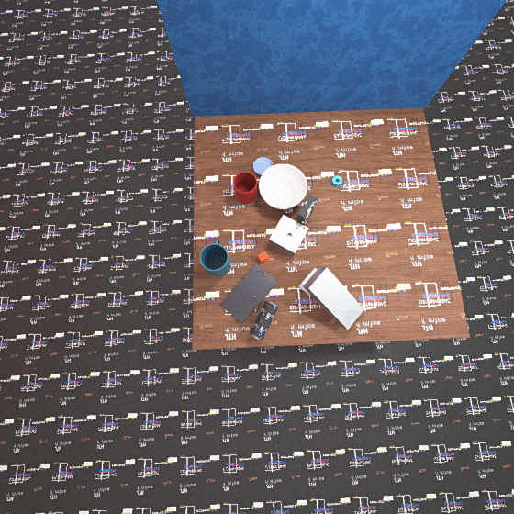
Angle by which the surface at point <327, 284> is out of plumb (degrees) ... 64 degrees
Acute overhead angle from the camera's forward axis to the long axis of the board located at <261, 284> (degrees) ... 41 degrees
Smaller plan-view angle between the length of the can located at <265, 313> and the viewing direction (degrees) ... 26 degrees
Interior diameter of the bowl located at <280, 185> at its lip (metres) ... 0.171 metres
